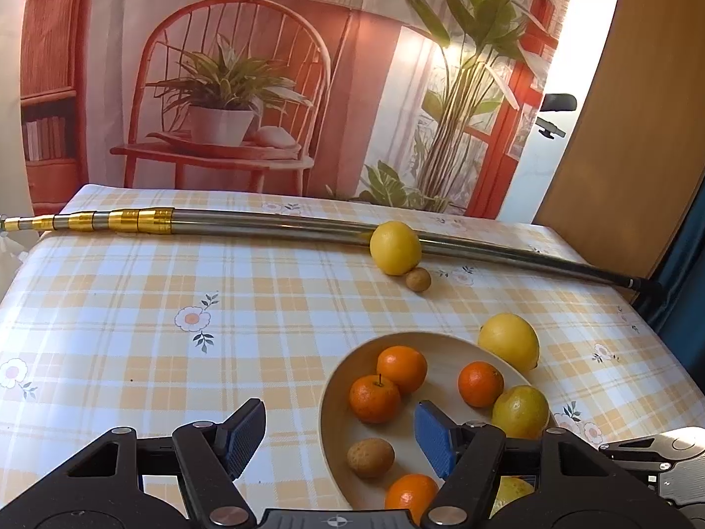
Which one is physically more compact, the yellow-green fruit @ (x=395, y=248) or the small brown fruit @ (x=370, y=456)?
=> small brown fruit
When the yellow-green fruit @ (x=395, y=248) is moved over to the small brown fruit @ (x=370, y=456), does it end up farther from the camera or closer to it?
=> closer
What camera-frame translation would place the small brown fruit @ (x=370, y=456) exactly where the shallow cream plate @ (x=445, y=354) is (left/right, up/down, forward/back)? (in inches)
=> 3 to the right, 2 up and 4 forward
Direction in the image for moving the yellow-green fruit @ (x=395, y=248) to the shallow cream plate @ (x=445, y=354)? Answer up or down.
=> down
